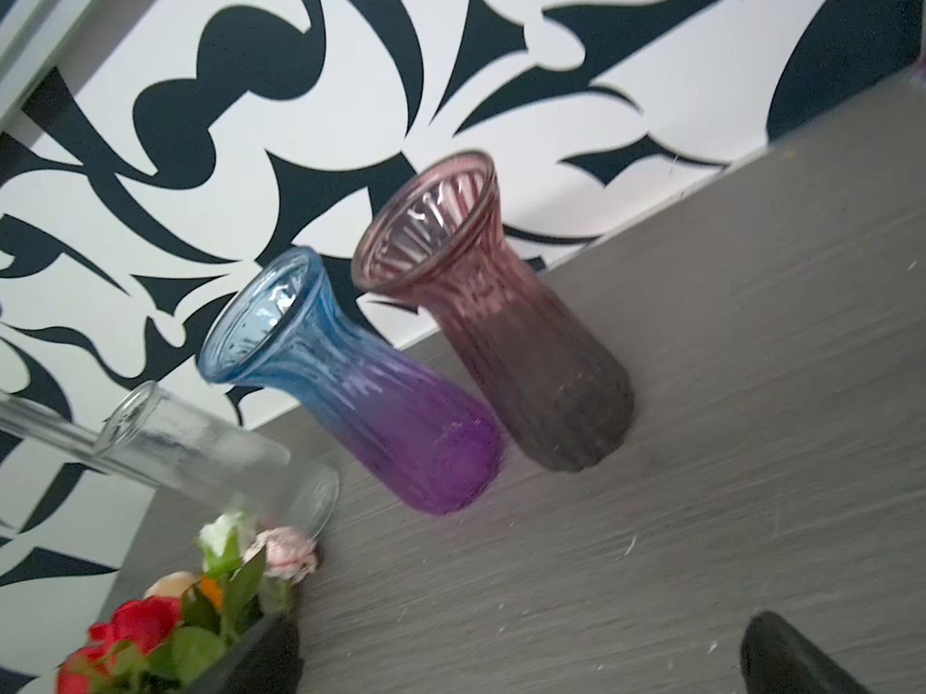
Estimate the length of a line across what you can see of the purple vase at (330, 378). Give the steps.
Actual span ≈ 23.1 cm
Edges: (238, 294), (467, 504)
Apparent span = √((467 − 238)² + (504 − 294)²) = 311 px
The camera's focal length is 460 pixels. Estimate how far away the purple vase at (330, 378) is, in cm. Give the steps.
Depth = focal length × actual span ÷ apparent span = 460 × 23.1 ÷ 311 = 34.2 cm
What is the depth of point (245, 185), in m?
0.50
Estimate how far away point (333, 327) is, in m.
0.30
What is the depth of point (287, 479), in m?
0.48
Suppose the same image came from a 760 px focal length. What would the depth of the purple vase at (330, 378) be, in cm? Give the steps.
Depth = focal length × actual span ÷ apparent span = 760 × 23.1 ÷ 311 = 56.5 cm
